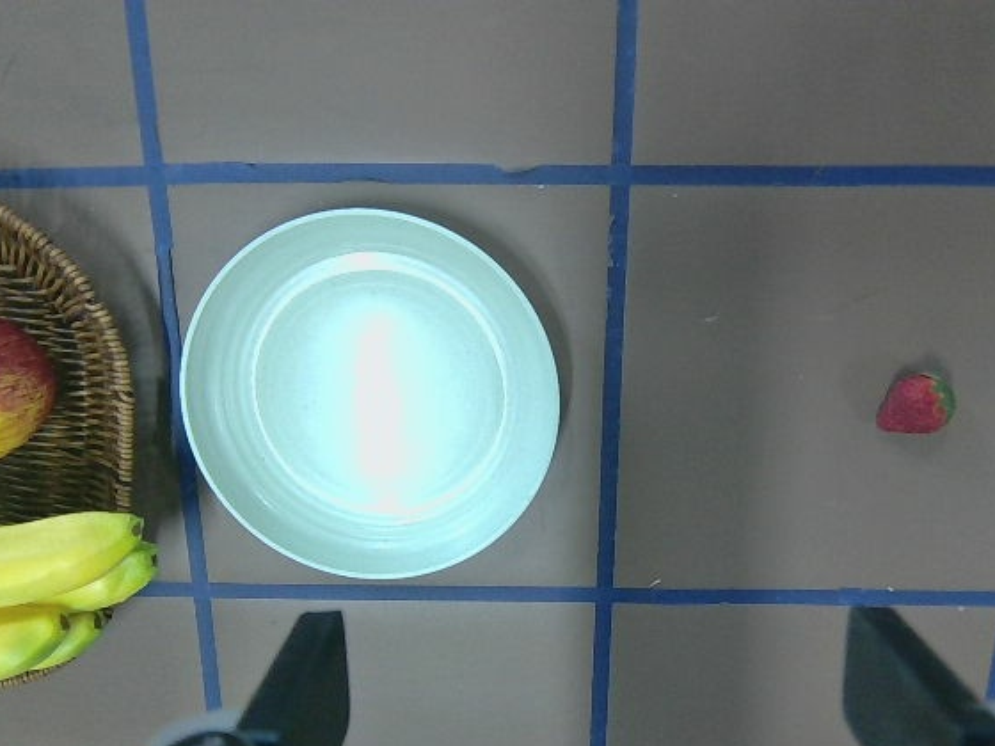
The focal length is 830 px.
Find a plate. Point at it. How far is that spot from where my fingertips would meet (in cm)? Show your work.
Where the fingertips would meet: pixel (594, 625), depth: about 15.9 cm
Plate: pixel (372, 389), depth: about 44.9 cm
Forward = object depth - fingertip depth = 44.9 - 15.9 = 29.0 cm
Right of the fingertips: about -9.9 cm
Down from the fingertips: about -5.7 cm
Straight-line distance = sqrt(forward^2 + right^2 + down^2) = sqrt(29.0^2 + (-9.9)^2 + (-5.7)^2) = 31.2 cm
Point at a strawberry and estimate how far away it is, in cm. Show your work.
Location: (917, 404)
Opposite edges: (915, 373), (915, 432)
Span in pixels = 432 - 373 = 59 px
True span: about 3.1 cm
Distance = focal length * true span / span in pixels = 830 * 3.1 / 59 = 43.6 cm
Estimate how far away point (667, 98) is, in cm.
41.3
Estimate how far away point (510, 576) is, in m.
0.487
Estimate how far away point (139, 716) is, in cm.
51.8
